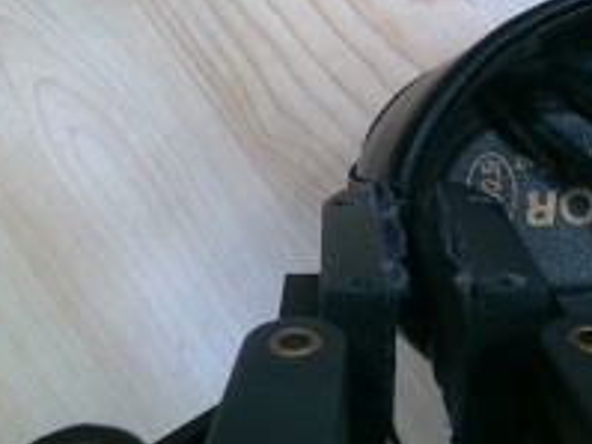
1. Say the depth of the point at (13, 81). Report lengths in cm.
24.0 centimetres
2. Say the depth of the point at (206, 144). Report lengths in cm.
21.9 centimetres
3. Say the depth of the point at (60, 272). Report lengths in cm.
24.2 centimetres
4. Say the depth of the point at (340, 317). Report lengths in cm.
8.0 centimetres
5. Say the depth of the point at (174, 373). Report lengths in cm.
23.2 centimetres
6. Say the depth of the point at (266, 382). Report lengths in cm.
6.7 centimetres
